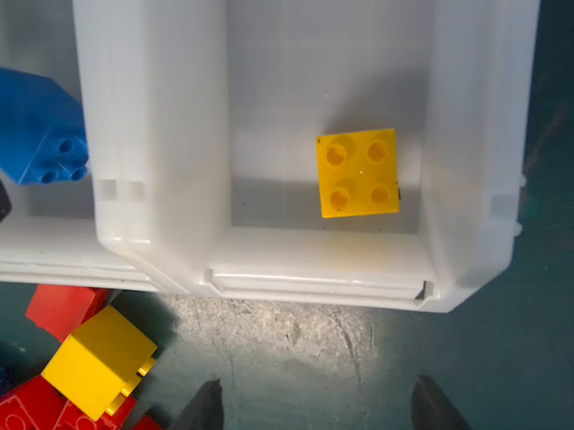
Input: Which sits closer to the frame's right border: the yellow lego at pixel (357, 156) or the red lego at pixel (15, 424)?
Output: the yellow lego
Input: If the red lego at pixel (15, 424) were put where the yellow lego at pixel (357, 156) is and the yellow lego at pixel (357, 156) where the red lego at pixel (15, 424) is, would the yellow lego at pixel (357, 156) be moving away from the camera?
Output: yes
Input: Someone behind the camera has a finger on the yellow lego at pixel (357, 156). Should I tell them to slide it left or right to reach the red lego at pixel (15, 424)?
Output: left
Input: If the camera focused exactly on the yellow lego at pixel (357, 156), would the red lego at pixel (15, 424) be blurred because it lies behind the focus or in front of the focus?
Output: behind the focus
